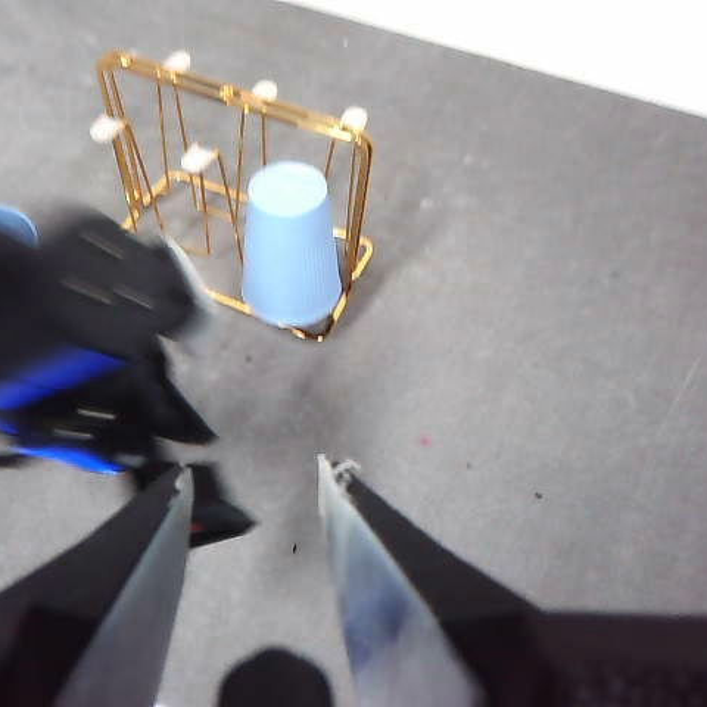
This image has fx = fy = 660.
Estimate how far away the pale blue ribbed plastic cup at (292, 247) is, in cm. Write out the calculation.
Real span ≈ 12.2 cm
Opposite edges: (289, 324), (297, 162)
Span in pixels = √((297 − 289)² + (324 − 162)²) = 162 px
Depth = focal length × real span ÷ span in pixels = 660 × 12.2 ÷ 162 = 49.7 cm
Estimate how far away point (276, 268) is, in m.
0.481
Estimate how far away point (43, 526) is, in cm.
47.9
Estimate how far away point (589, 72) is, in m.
0.764
